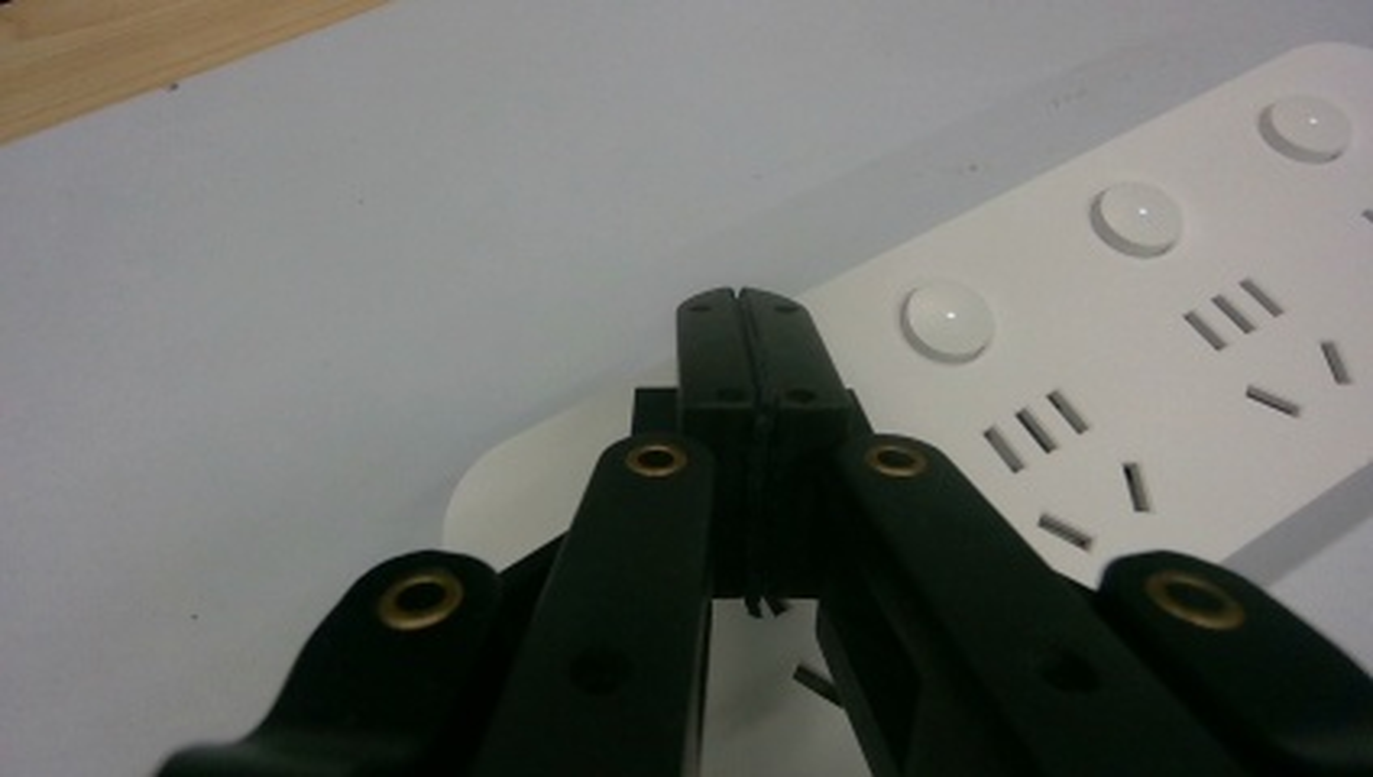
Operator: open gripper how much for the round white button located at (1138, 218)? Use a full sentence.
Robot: From the image, the width of the round white button located at (1138, 218) is estimated at 1.5 cm.
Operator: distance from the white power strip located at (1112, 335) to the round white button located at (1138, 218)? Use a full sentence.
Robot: The white power strip located at (1112, 335) and the round white button located at (1138, 218) are 2.4 cm apart.
